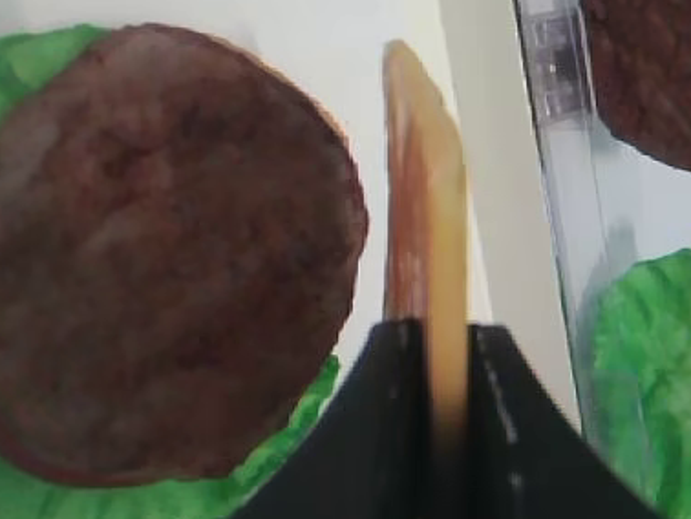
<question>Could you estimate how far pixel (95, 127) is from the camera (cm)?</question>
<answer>17.4 centimetres.</answer>
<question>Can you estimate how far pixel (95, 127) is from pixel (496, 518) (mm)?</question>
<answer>123 millimetres.</answer>
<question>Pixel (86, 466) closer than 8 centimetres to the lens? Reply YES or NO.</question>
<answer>NO.</answer>
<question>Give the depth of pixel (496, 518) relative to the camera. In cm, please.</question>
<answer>7.8 centimetres.</answer>
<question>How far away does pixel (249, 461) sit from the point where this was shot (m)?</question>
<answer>0.227 metres.</answer>
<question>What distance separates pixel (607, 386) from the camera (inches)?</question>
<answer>12.7 inches.</answer>
